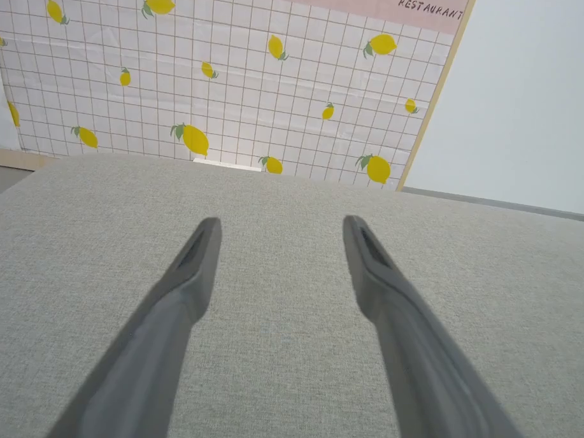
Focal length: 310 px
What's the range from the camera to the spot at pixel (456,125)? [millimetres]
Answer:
1146 millimetres.
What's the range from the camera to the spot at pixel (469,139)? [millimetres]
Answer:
1176 millimetres.
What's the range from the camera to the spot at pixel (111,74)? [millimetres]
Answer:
838 millimetres.
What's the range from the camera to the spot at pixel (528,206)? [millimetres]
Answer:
1334 millimetres.
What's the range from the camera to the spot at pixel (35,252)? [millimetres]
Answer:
267 millimetres.
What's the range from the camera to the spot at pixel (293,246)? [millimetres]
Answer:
327 millimetres.
